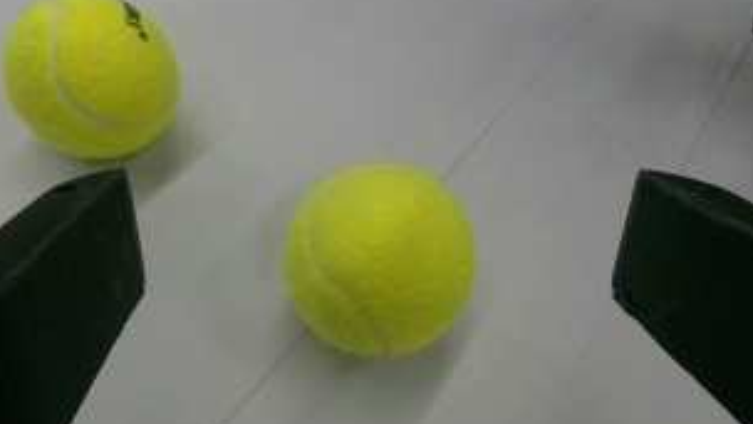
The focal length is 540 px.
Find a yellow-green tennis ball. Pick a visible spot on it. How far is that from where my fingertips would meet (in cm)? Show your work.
Where the fingertips would meet: pixel (367, 217), depth ≈ 10.8 cm
Yellow-green tennis ball: pixel (90, 73), depth ≈ 19.5 cm
Ahead = object depth − fingertip depth = 19.5 − 10.8 = 8.7 cm
Right of the fingertips ≈ -9.7 cm
Down from the fingertips ≈ -5.6 cm
Straight-line distance = √(ahead² + right² + down²) = √(8.7² + (-9.7)² + (-5.6)²) = 14.2 cm
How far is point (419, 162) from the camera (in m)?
0.26
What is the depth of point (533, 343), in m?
0.22
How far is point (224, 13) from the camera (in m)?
0.30
